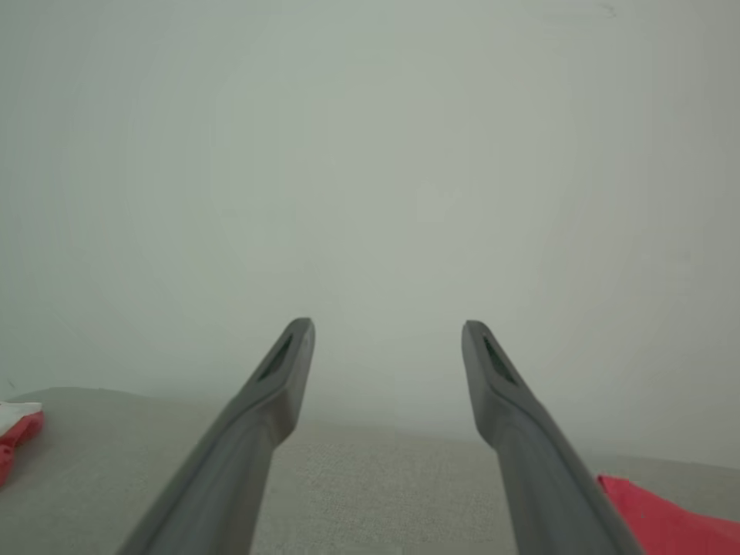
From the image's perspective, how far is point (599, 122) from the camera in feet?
1.51

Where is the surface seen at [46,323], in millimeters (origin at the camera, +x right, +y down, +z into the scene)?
(-712, 102, 858)

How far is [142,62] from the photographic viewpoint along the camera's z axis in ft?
2.13

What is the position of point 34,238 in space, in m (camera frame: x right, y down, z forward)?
(-0.689, -0.079, 0.813)

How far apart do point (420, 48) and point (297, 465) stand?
527 mm

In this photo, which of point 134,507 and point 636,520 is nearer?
point 636,520

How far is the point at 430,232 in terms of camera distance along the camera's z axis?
553 millimetres

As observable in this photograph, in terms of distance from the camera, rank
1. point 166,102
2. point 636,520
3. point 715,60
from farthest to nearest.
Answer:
point 166,102, point 715,60, point 636,520

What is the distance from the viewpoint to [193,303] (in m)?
0.71

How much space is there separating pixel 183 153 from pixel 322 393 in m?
0.46

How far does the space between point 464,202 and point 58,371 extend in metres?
0.97

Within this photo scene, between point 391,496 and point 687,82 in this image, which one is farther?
point 687,82

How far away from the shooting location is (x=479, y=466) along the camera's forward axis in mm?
364

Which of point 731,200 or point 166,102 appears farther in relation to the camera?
point 166,102

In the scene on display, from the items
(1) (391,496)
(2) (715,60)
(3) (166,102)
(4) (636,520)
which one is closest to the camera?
(4) (636,520)

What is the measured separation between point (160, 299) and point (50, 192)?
12.12 inches

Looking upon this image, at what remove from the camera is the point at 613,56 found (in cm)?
44.4

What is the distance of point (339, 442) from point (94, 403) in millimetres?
373

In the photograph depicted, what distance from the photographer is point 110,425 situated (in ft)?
1.53

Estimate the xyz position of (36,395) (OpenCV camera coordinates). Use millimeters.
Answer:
(-514, 182, 589)

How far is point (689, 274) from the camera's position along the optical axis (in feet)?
1.49

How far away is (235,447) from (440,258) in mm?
506

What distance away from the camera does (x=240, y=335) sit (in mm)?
694
